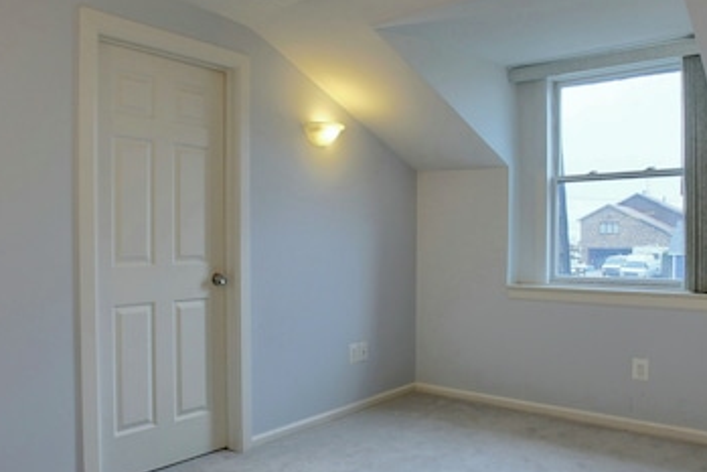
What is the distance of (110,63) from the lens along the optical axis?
2.89 meters

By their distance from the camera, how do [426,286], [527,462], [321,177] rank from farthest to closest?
[426,286]
[321,177]
[527,462]

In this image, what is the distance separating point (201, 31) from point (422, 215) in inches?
80.9

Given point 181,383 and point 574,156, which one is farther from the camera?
point 574,156

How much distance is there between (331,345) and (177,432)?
108 cm

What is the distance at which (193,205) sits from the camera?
10.6 ft

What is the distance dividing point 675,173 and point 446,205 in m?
1.44

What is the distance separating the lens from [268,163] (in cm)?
349

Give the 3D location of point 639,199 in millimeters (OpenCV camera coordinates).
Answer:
(1730, -220, 3868)

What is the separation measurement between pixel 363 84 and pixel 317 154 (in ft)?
1.60

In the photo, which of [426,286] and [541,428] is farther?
[426,286]

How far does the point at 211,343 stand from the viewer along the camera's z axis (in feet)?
11.0

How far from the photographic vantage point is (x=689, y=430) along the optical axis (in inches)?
136

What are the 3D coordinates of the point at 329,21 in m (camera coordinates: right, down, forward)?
(-0.12, -1.08, 3.26)

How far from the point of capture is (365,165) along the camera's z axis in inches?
163

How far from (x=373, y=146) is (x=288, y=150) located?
776 mm

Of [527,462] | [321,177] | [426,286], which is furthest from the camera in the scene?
[426,286]

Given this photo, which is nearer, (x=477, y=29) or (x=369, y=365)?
(x=477, y=29)

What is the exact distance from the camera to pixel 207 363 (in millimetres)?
3333

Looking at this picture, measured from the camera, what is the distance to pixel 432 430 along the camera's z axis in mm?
3666

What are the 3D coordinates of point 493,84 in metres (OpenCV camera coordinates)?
(0.89, -0.96, 4.08)

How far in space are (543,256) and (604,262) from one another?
0.38m

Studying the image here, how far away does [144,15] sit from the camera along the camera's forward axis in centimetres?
293
